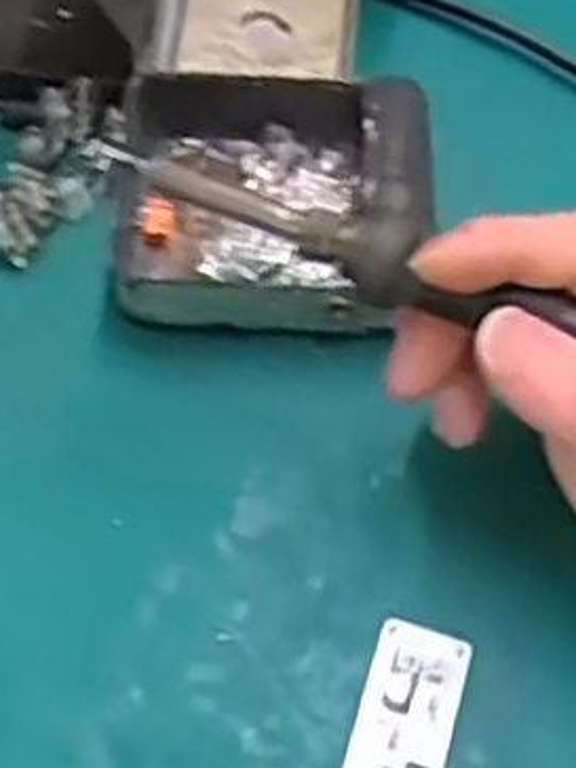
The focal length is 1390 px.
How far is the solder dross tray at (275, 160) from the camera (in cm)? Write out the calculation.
Edges: (118, 203), (435, 203)
Real size ≈ 9.5 cm
Apparent size = 435 - 118 = 317 px
Distance = focal length × real size / apparent size = 1390 × 9.5 / 317 = 41.7 cm
